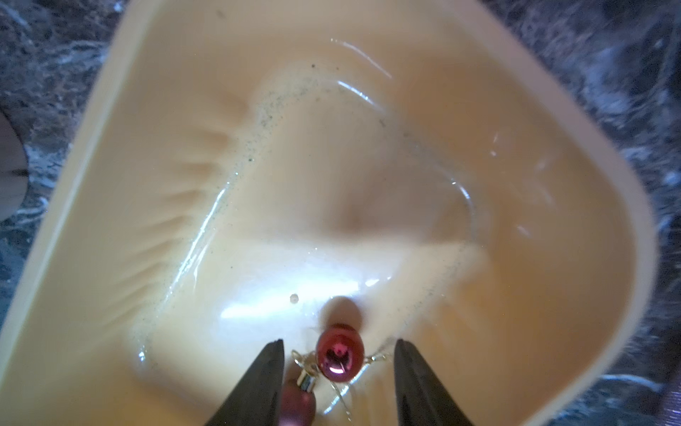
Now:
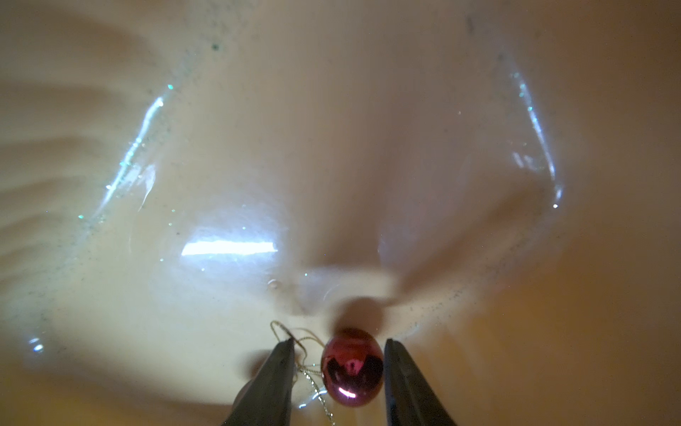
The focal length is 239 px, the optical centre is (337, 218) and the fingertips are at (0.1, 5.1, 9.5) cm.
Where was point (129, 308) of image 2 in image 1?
[200, 326]
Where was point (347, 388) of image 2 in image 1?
[336, 367]
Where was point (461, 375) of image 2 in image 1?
[440, 355]
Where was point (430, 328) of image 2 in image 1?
[416, 324]
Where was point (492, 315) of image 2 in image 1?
[459, 305]
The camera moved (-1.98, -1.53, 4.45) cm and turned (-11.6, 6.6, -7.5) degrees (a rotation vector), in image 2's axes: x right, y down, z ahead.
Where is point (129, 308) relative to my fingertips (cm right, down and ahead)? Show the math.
Same point in image 1: (200, 326)
Lens distortion: small, but non-square pixels can throw off triangulation
Estimated depth: about 10.0 cm
Right of the camera: about -8.7 cm
Down from the camera: about 3.5 cm
From the fingertips = (right, down, depth) - fingertips = (-8.7, 3.5, 10.0) - (0.1, 5.1, 9.5) = (-8.8, -1.6, 0.5) cm
Between the fingers? no
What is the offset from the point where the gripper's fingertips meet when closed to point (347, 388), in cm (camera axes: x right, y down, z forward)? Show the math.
Same point in image 1: (336, 367)
Lens distortion: small
Corrected for the turn = (336, 367) rotated by (11.6, -6.6, 7.5) degrees = (295, 305)
Shift in y = 305 - 388 = -83 px
Pixels from centre = 305 - 218 = 87 px
Depth = (focal length * move down - pixels from centre * move ahead) / shift = (239 * (-1.53) - 87 * 4.45) / (-83) = (-365.67 - 387.15) / (-83) = -752.82 / (-83) = 9.1 cm
Right of the camera: about 0.4 cm
Down from the camera: about 6.0 cm
From the fingertips = (right, down, depth) - fingertips = (0.4, 6.0, 9.1) - (0.1, 5.1, 9.5) = (0.3, 0.9, -0.4) cm
Between the fingers? yes
